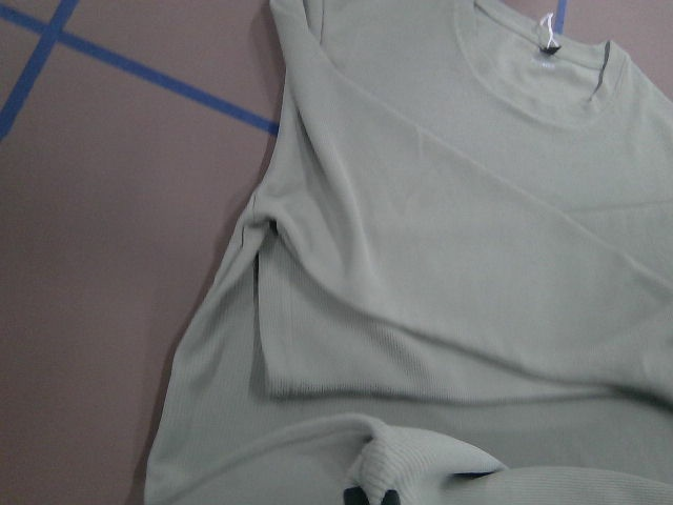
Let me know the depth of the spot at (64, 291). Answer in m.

approximately 0.303 meters

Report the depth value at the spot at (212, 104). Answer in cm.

approximately 36.5 centimeters

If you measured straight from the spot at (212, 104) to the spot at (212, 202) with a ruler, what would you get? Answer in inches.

approximately 3.0 inches

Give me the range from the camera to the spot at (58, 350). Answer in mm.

approximately 293 millimeters

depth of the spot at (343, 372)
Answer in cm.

approximately 33.5 centimeters

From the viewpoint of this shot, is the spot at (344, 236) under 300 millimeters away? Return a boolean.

false

